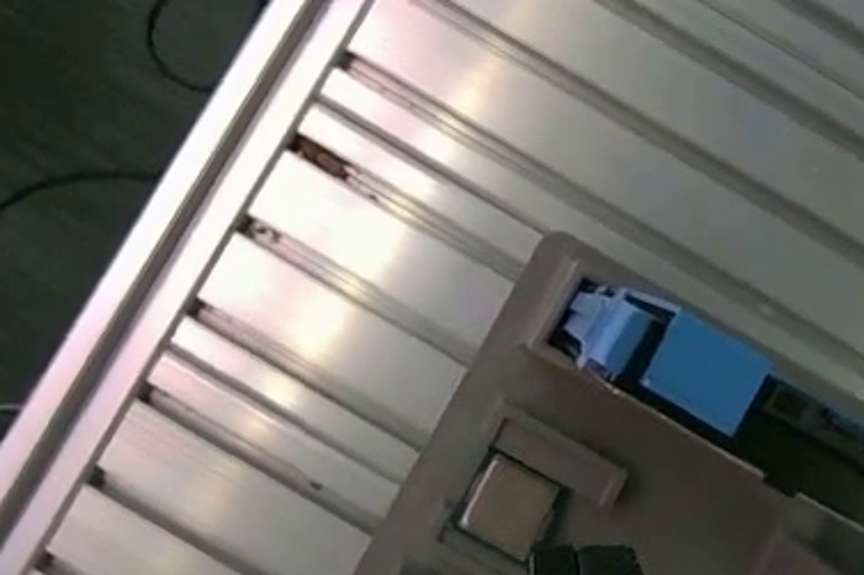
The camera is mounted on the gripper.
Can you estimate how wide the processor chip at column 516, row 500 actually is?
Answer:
3.3 cm wide.
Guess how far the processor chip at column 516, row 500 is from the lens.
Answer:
Depth: 35.9 cm.
